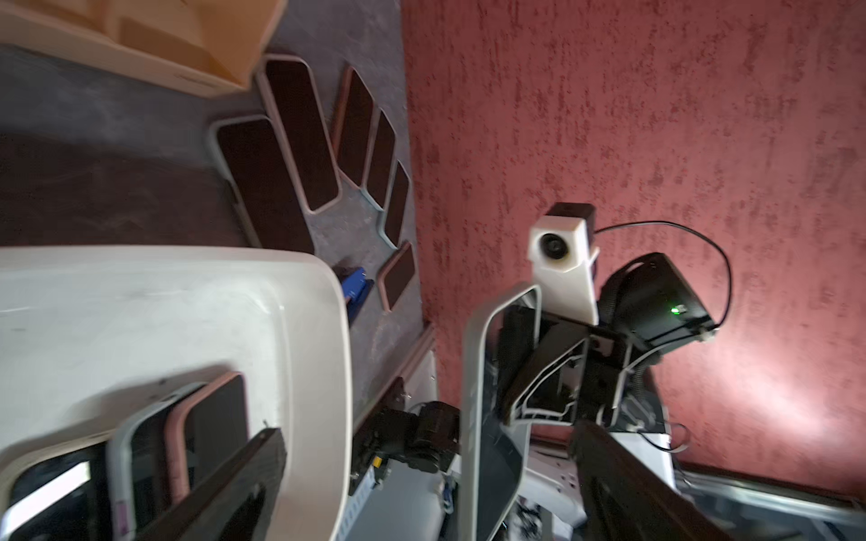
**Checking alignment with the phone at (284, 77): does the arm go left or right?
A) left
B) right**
A

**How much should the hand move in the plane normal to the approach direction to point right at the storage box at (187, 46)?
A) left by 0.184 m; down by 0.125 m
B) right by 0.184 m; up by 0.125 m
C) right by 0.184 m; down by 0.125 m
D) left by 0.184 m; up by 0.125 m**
D

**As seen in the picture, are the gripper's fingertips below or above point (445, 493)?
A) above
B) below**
A

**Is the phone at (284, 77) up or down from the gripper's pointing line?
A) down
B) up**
B

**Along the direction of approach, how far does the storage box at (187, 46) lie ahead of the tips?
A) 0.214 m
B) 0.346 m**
A

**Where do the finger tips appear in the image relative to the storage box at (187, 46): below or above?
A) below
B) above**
A

